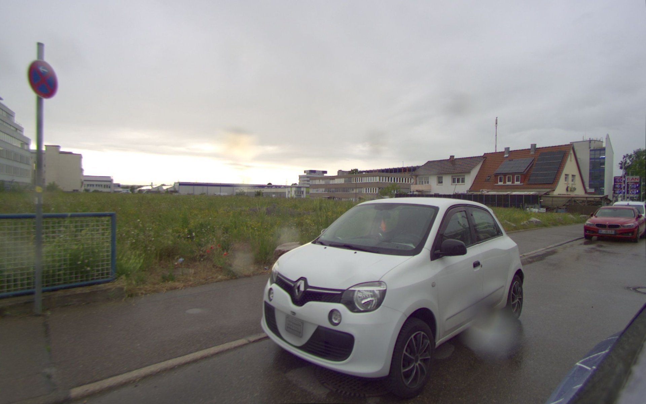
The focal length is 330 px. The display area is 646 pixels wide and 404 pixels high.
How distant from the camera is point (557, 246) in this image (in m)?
11.4

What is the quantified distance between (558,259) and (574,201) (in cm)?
3562

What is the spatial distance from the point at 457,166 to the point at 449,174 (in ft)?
5.72

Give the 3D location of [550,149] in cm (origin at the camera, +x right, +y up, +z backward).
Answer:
(3123, 629, -4507)

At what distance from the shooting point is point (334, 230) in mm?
4023

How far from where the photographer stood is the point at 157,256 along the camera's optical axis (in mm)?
6827

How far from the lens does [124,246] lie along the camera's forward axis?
256 inches

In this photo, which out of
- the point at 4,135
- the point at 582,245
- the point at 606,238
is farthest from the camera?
the point at 4,135

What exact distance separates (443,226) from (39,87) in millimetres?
4667

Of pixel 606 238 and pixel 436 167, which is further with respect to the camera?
pixel 436 167

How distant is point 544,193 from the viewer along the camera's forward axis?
39.5m

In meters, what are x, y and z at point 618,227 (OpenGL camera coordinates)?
(12.54, -1.20, -13.98)

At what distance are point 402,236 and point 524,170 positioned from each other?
48.6 metres

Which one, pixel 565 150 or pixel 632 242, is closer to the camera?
pixel 632 242

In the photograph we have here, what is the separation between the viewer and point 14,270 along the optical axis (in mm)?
4350

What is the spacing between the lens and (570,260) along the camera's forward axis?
28.7ft

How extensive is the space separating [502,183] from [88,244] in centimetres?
5179

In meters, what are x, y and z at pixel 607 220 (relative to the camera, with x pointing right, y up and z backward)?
(12.41, -0.93, -14.36)

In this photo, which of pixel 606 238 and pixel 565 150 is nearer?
pixel 606 238

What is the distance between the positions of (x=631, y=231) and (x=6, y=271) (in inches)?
763

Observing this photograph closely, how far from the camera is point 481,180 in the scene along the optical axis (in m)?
50.8

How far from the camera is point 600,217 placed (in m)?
14.7

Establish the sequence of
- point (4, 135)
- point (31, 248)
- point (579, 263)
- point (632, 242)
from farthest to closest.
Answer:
point (4, 135) → point (632, 242) → point (579, 263) → point (31, 248)
